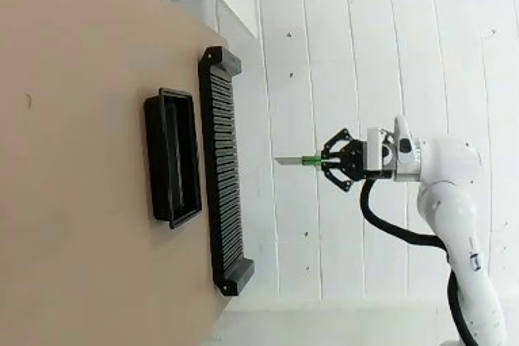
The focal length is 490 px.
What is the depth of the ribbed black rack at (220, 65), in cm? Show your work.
Actual size ~ 47.6 cm
Edges: (217, 46), (234, 295)
Size in pixels = sqrt((234 - 217)**2 + (295 - 46)**2) = 250 px
Distance = focal length * actual size / size in pixels = 490 * 47.6 / 250 = 93.3 cm
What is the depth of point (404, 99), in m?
1.877
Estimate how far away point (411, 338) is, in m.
2.023
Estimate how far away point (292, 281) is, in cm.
214.2
